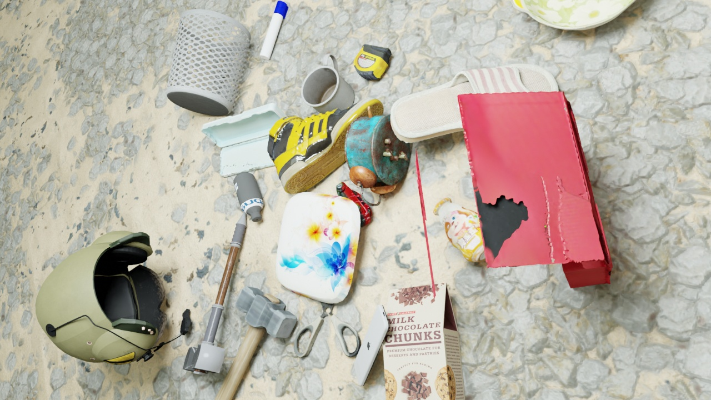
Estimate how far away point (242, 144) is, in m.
1.019
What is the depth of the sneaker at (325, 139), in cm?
95.1
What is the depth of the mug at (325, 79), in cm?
98.7
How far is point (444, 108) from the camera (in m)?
0.769
